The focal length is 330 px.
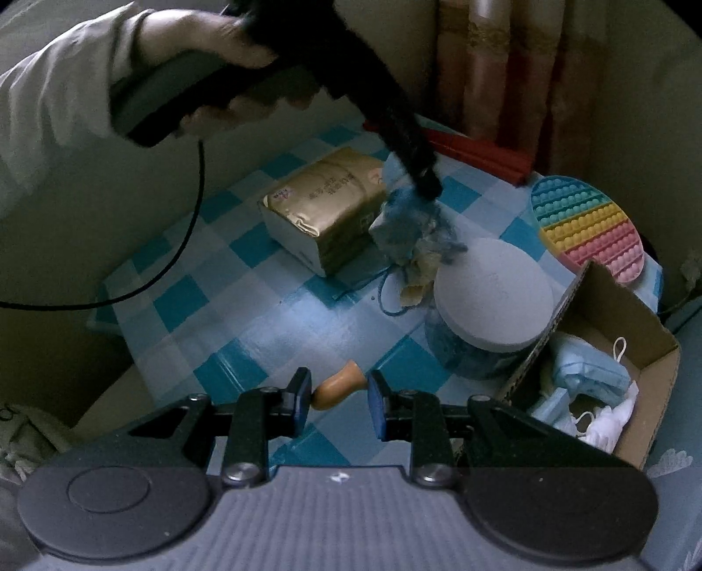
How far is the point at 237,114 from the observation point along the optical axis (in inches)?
5.87

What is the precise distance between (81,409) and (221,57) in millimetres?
567

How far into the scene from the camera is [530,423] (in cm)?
7.7

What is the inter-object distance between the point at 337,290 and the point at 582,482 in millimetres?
276

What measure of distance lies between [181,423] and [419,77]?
0.698 m

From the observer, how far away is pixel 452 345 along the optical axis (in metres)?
0.238

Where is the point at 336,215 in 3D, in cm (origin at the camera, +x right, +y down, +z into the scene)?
(-0.5, -7.7, 28.5)

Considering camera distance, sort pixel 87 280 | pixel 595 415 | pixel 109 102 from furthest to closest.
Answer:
pixel 87 280, pixel 595 415, pixel 109 102

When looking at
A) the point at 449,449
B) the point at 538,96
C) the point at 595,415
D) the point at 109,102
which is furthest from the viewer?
the point at 538,96

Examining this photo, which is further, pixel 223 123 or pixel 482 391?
pixel 482 391

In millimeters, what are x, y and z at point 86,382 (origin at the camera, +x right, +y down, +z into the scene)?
(-410, 129, 395)

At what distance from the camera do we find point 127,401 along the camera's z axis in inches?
14.53

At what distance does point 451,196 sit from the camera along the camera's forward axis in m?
0.378

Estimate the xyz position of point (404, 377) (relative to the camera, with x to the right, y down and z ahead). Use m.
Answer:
(0.051, 0.062, 0.262)

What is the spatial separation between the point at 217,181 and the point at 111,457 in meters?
0.428

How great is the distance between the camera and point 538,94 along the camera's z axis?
0.435 m

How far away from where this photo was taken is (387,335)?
0.930 ft

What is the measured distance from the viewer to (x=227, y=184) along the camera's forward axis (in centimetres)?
42.8

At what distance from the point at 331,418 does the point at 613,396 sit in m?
0.236

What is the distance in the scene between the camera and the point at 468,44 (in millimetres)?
386

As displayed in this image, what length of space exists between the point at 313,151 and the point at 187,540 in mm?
492

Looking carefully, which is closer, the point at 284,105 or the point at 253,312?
the point at 253,312

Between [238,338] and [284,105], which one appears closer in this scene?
[238,338]
